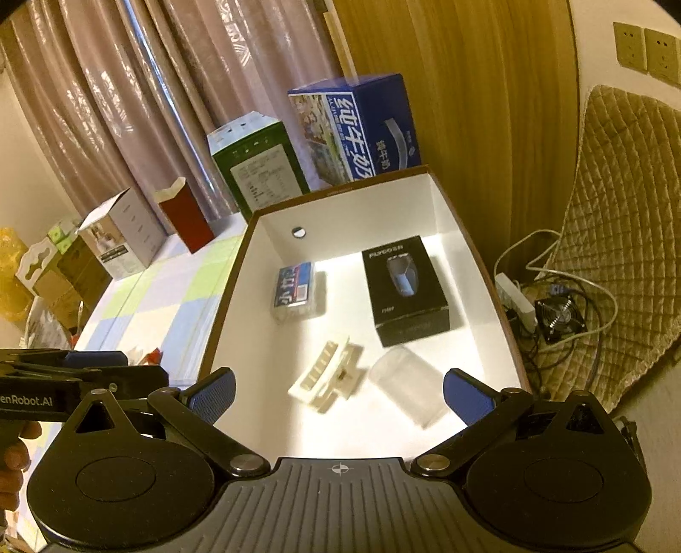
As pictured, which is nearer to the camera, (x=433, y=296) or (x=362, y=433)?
(x=362, y=433)

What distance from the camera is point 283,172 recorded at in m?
0.504

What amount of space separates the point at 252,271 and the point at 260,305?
0.043 m

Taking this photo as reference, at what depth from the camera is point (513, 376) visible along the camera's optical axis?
18.7cm

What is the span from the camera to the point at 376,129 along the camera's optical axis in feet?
1.385

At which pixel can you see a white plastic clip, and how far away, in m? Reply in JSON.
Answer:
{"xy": [327, 376], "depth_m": 0.324}

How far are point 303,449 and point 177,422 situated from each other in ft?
0.857

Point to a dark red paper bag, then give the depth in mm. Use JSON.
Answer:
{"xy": [184, 215], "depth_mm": 606}

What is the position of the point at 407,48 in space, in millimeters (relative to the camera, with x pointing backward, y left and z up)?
(-454, -126, 458)

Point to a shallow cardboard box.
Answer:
(221, 297)

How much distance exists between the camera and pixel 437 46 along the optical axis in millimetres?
446

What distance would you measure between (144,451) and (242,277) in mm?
317

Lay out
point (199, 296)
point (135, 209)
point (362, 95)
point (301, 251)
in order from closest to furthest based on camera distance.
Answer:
point (362, 95)
point (301, 251)
point (199, 296)
point (135, 209)

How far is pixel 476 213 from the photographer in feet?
2.325

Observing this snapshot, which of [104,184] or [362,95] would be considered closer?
[362,95]

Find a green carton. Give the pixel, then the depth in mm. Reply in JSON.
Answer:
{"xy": [259, 166], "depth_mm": 482}

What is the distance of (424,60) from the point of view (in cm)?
46.9

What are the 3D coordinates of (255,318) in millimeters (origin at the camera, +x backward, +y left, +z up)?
(-365, 98, -27)

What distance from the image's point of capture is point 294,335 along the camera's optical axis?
408mm

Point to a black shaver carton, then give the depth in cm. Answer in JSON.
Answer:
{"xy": [407, 289], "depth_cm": 34.4}

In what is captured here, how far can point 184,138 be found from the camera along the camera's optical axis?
4.231ft

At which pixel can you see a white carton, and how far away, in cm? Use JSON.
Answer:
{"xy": [123, 236], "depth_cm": 62.0}

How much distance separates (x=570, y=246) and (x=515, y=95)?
37.0 centimetres
